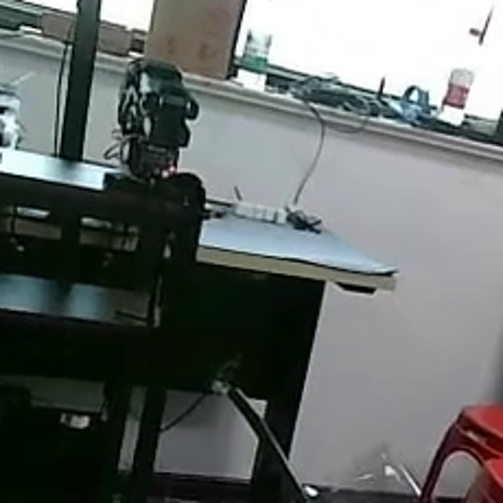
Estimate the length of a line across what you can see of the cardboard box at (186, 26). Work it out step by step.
Actual span ≈ 10.9 cm
Opposite edges: (152, 20), (234, 36)
Apparent span = √((234 - 152)² + (36 - 20)²) = 84 px
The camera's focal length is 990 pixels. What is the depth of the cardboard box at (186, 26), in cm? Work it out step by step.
Depth = focal length · actual span / apparent span = 990 · 10.9 / 84 = 128.5 cm
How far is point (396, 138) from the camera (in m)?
1.480
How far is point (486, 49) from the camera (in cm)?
153.1
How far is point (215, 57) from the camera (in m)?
1.335
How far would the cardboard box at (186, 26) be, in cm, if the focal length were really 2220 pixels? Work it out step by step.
Depth = focal length · actual span / apparent span = 2220 · 10.9 / 84 = 288.1 cm
